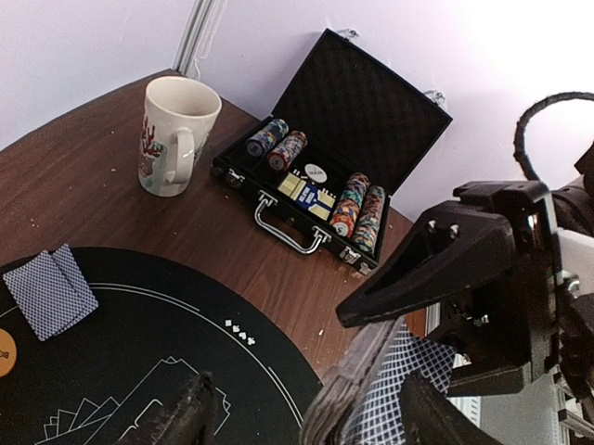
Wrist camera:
Between the point at column 161, row 206 and the point at column 290, row 219, the lens is nearest to the point at column 161, row 206.
The range from the camera to the point at column 367, row 298 is 130 mm.
The camera is separated from the point at column 323, row 285 by 434 mm.
Taking the point at column 73, row 249 as the reference, the point at column 341, row 15 is farther away by 221 mm.
As far as I can tell, the point at column 91, row 209 is 323 mm from the camera.
